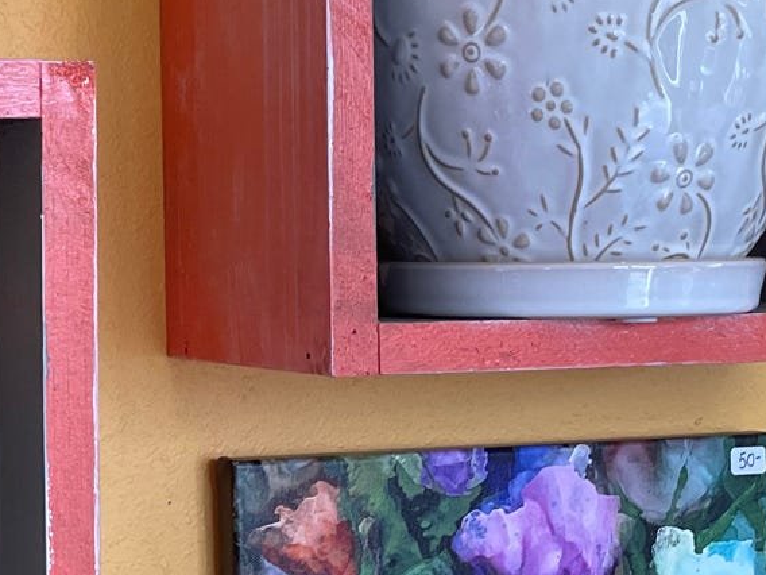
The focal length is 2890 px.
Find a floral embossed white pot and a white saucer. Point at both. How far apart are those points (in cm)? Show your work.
Floral embossed white pot: pixel (595, 42), depth ≈ 89.2 cm
White saucer: pixel (572, 290), depth ≈ 90.6 cm
Gap across the image ≈ 7.7 cm
Depth gap = 90.6 - 89.2 = 1.4 cm
Straight-line distance = √(gap across the image² + depth gap²) = √(7.7² + 1.4²) = 7.8 cm
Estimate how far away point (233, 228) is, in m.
0.98
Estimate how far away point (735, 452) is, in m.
1.10
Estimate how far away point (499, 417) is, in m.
1.10
